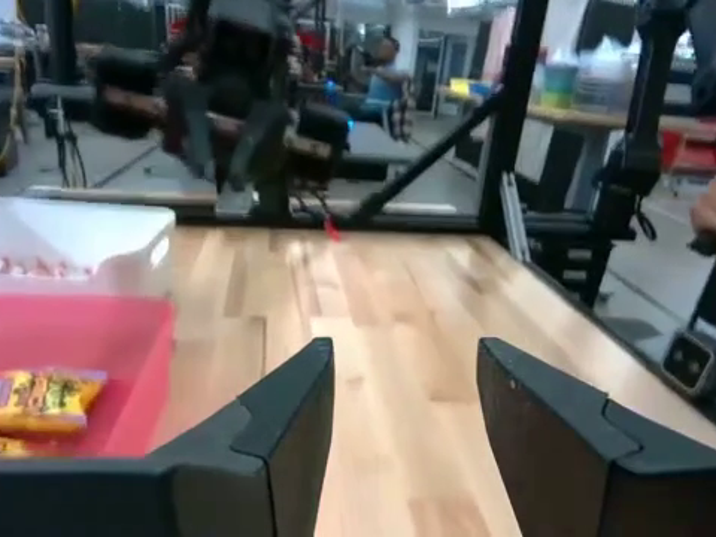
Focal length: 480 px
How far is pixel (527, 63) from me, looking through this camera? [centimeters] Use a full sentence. The distance from the camera to pixel (527, 63) is 71.2 centimeters.
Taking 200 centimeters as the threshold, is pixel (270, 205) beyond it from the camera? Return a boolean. False
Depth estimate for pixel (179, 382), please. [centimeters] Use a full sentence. Measured from the camera, pixel (179, 382) is 38.2 centimeters away.
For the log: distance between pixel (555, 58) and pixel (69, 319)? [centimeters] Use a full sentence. Taking depth into account, pixel (555, 58) and pixel (69, 319) are 265.5 centimeters apart.
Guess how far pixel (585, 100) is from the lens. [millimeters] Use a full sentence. The distance from the camera to pixel (585, 100) is 2293 millimeters.
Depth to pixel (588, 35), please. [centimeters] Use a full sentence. The range from the camera to pixel (588, 35) is 358.5 centimeters.
